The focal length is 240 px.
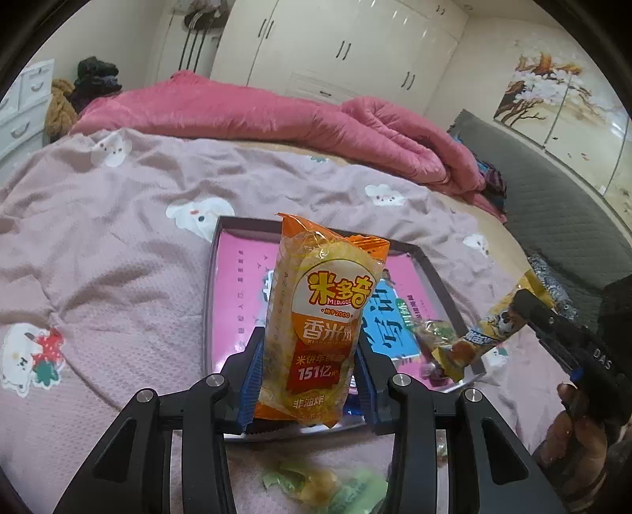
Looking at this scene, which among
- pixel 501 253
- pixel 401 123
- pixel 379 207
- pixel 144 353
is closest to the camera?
pixel 144 353

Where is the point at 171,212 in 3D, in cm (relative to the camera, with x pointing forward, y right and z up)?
(26.5, -17.5, 7.3)

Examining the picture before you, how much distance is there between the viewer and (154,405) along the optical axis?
0.190 ft

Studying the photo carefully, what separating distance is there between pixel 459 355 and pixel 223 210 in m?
0.315

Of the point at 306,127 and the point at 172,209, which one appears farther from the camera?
the point at 306,127

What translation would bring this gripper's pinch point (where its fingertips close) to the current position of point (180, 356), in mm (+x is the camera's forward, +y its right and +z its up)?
(36, -104, -33)

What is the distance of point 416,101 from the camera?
6.875 feet

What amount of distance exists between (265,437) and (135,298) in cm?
16.6

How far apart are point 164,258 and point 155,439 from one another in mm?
204

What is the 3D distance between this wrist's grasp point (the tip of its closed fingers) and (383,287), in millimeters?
202

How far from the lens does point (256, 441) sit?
0.138 metres

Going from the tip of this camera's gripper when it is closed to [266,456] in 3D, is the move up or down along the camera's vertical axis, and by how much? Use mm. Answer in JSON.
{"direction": "down", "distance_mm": 98}

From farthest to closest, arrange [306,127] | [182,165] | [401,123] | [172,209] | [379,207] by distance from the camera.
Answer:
[401,123], [306,127], [379,207], [182,165], [172,209]

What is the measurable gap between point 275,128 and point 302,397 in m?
0.637

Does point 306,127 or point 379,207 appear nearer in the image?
point 379,207

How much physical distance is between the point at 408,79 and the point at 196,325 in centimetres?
296.7

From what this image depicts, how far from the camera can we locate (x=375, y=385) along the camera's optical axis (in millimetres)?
74

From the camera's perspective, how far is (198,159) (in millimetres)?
334

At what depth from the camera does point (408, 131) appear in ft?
2.653

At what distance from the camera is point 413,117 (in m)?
0.785

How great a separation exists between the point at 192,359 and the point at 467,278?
1.439 feet

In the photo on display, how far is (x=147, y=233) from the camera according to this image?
0.739 feet

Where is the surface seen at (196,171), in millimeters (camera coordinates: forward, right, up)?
(319, -173, 150)

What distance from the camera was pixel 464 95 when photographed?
5.258ft

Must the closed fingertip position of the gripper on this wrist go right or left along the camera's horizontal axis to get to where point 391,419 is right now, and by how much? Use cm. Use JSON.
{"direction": "right", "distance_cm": 2.5}

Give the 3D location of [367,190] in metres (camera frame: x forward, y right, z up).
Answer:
(0.478, 0.118, 0.166)

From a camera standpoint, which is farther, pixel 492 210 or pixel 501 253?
pixel 492 210
